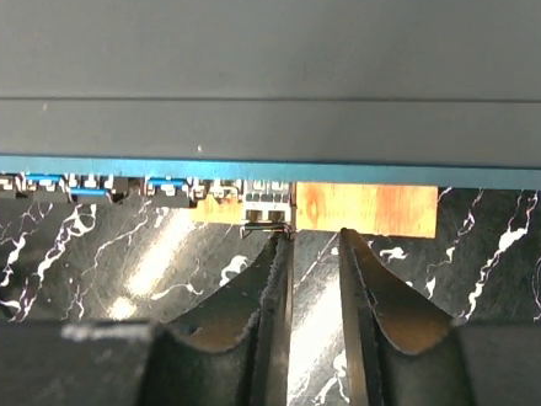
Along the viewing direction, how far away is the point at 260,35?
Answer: 12.1 centimetres.
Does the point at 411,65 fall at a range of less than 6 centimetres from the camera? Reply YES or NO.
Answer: NO.
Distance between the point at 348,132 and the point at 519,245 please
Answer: 35.4 centimetres.
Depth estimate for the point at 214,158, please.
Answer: 12.5 centimetres.
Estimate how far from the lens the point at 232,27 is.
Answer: 12.3 centimetres.
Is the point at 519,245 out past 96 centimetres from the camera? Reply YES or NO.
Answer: NO.
